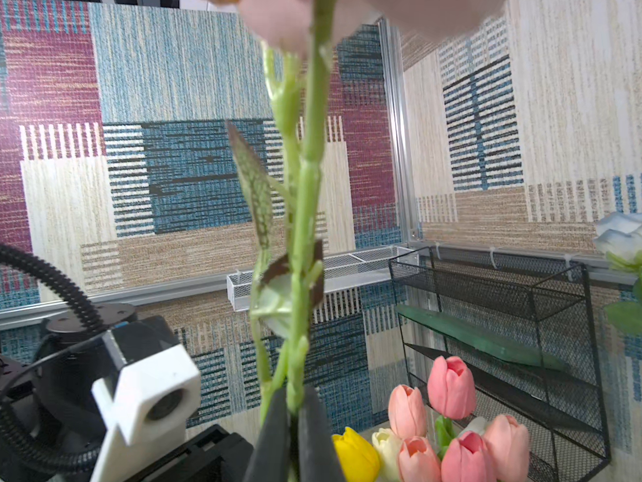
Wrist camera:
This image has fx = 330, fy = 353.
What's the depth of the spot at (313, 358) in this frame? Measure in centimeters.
83 cm.
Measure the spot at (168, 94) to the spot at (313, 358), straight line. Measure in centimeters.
65 cm.
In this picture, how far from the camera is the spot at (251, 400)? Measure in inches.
30 in.
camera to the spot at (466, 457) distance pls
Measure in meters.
0.26 m.
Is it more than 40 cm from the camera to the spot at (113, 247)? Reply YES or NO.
YES.
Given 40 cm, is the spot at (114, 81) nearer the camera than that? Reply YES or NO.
NO.
